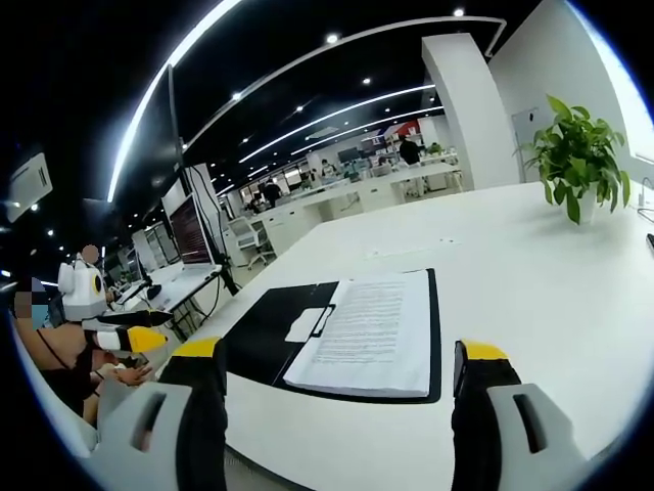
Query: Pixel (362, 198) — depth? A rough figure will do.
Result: Around 251 cm.
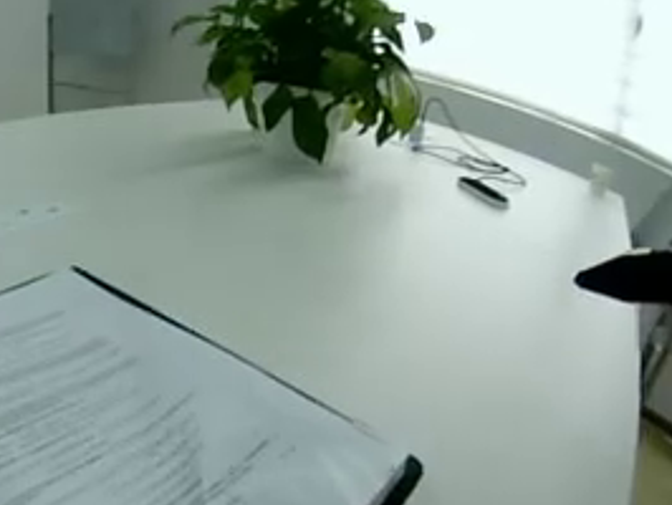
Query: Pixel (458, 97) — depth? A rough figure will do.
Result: Around 233 cm.
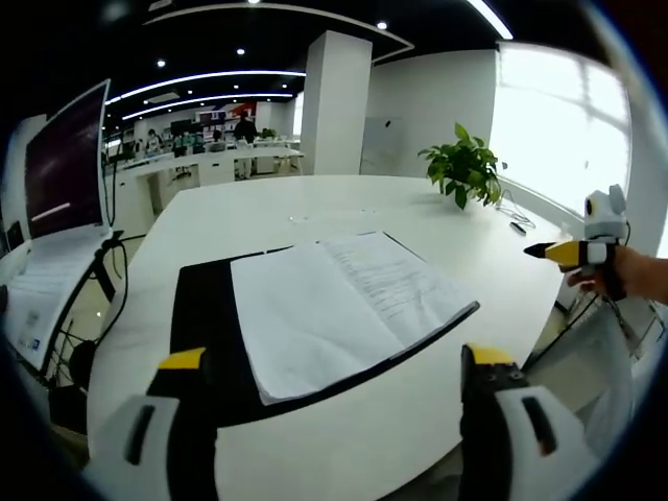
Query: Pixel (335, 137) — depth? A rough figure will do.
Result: Around 273 cm.
